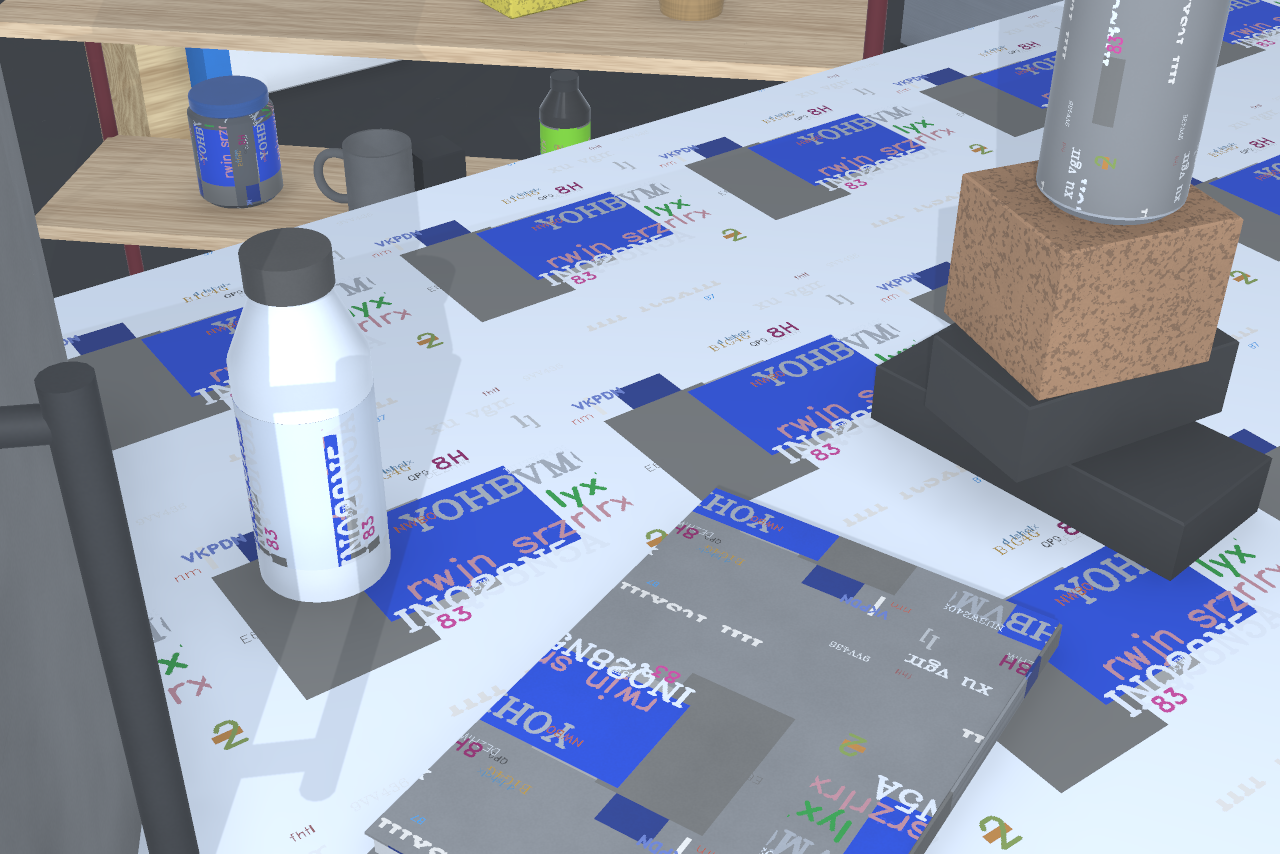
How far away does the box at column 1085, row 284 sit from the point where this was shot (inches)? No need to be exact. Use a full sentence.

The z-distance from the camera to the box at column 1085, row 284 is 22 inches.

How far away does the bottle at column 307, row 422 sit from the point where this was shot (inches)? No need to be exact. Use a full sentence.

The z-distance from the camera to the bottle at column 307, row 422 is 21 inches.

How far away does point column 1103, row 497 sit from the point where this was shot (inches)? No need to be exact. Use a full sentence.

The z-distance from the camera to point column 1103, row 497 is 24 inches.

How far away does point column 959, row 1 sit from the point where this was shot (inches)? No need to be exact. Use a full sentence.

The z-distance from the camera to point column 959, row 1 is 103 inches.

